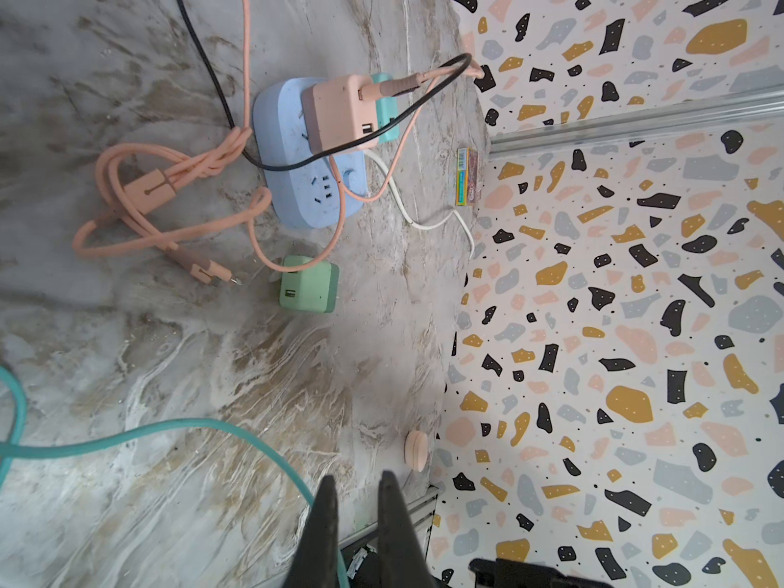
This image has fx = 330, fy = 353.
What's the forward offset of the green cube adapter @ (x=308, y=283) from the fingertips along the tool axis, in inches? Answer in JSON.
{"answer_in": 7.1}
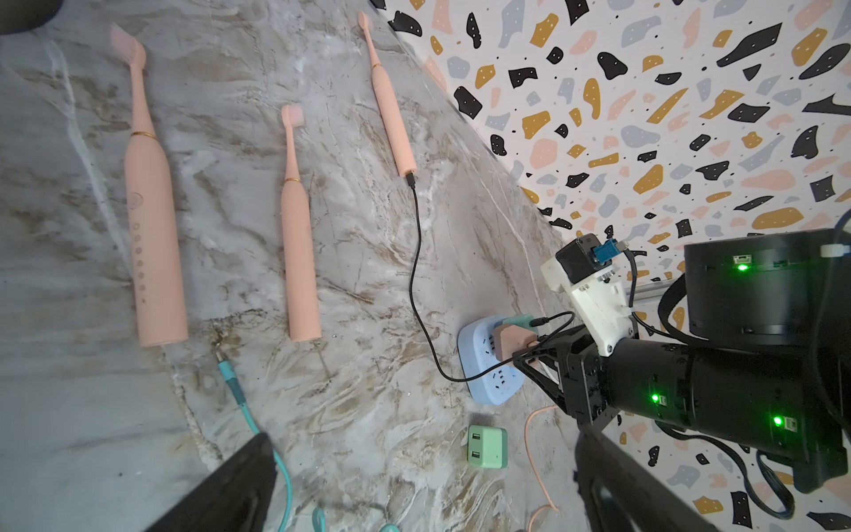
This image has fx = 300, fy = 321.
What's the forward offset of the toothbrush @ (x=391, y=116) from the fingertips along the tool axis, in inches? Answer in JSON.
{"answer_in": 14.1}
